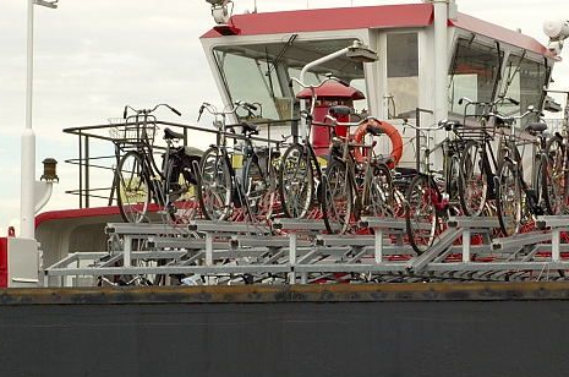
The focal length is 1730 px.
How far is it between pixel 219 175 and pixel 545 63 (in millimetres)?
4943

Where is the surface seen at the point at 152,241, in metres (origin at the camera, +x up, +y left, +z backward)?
(-0.42, 1.05, -13.80)

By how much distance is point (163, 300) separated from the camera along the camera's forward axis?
11.1 metres

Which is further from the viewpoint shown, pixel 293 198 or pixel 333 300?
pixel 293 198

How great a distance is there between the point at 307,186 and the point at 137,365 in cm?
320

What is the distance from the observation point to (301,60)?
54.5 ft

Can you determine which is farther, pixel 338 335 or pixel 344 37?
pixel 344 37

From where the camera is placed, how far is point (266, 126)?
16817 millimetres

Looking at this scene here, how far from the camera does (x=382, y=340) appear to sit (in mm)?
10558

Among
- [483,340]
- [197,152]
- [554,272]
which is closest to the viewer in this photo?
[483,340]

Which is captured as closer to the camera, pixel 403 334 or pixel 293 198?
pixel 403 334

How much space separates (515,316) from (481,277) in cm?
246

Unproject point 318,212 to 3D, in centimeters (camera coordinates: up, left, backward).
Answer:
(-19, -28, -1407)

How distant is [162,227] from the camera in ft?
44.7

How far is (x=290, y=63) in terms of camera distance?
54.6ft

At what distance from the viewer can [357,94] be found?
49.8 feet

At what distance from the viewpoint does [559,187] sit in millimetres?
13689

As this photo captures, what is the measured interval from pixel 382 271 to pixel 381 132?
1.90 metres

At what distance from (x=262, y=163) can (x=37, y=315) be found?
3.45 meters

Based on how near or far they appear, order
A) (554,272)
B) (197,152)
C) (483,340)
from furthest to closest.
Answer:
(197,152) → (554,272) → (483,340)

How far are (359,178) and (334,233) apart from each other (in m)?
0.48

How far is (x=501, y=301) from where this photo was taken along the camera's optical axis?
33.9 feet

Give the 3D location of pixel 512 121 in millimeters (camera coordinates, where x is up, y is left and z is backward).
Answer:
(551, -1870, -14153)
